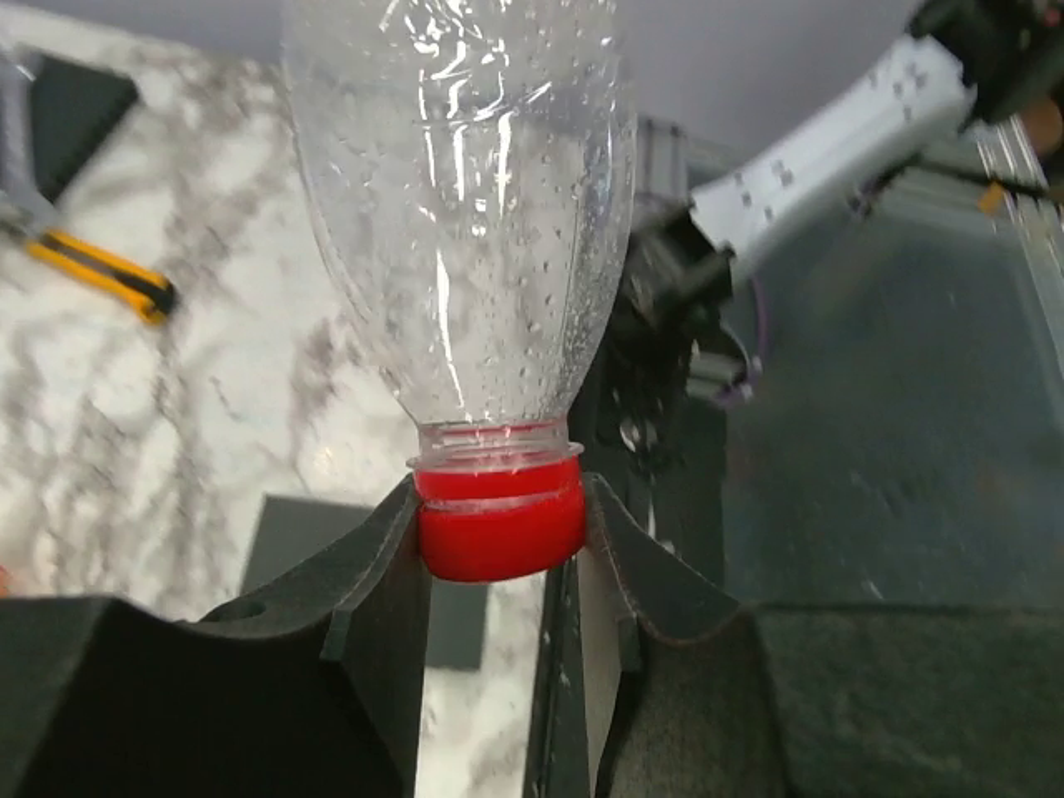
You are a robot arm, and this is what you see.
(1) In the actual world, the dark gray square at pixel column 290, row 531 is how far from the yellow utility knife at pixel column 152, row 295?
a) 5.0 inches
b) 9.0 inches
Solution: b
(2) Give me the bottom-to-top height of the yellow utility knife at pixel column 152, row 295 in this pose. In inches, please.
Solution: 0.8 inches
